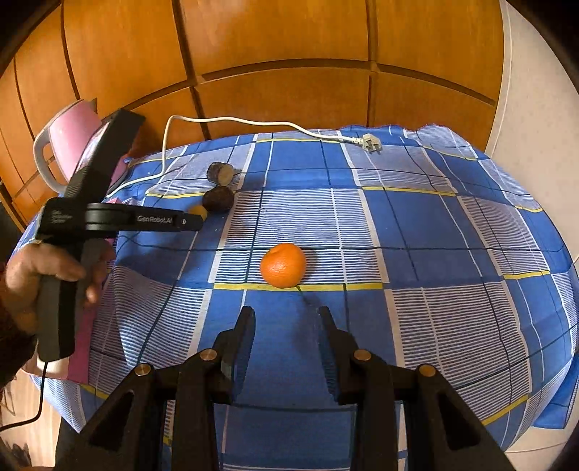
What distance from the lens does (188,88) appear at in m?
0.365

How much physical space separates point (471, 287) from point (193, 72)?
2.024 feet

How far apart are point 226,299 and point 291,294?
6.2 cm

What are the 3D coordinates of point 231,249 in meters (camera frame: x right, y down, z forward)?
(-0.059, -0.004, 0.243)

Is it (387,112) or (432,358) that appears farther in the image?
(387,112)

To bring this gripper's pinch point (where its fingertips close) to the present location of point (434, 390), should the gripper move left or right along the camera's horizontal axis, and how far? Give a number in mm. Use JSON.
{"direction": "right", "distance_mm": 48}

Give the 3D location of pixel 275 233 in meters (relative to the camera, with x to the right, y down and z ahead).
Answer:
(-0.010, -0.023, 0.253)

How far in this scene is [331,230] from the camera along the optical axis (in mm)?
248

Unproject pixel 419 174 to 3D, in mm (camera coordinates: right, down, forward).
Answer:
(226, -131, 307)

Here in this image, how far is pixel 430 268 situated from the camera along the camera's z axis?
202mm

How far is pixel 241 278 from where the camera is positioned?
0.713 ft

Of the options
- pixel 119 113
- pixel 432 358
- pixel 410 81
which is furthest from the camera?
pixel 410 81

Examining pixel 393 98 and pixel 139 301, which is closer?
pixel 139 301

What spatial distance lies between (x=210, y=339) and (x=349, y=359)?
139 millimetres

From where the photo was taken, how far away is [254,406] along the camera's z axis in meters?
0.138

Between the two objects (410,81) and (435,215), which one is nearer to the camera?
(435,215)

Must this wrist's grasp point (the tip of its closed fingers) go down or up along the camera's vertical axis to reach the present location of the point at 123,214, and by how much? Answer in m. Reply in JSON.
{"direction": "up", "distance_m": 0.063}

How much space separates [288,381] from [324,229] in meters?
0.164

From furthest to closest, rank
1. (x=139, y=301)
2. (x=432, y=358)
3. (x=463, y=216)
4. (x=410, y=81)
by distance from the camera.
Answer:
1. (x=410, y=81)
2. (x=463, y=216)
3. (x=139, y=301)
4. (x=432, y=358)

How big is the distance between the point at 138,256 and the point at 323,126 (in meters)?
0.446

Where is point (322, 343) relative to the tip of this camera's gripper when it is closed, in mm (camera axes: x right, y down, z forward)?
(16, 4, -36)

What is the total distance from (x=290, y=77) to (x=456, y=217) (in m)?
0.406

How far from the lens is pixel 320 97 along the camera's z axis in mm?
386

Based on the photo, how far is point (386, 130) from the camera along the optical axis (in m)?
0.414

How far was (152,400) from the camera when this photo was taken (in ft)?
0.170

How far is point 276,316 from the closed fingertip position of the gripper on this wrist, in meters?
0.062

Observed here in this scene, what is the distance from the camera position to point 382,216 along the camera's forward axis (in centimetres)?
25.5
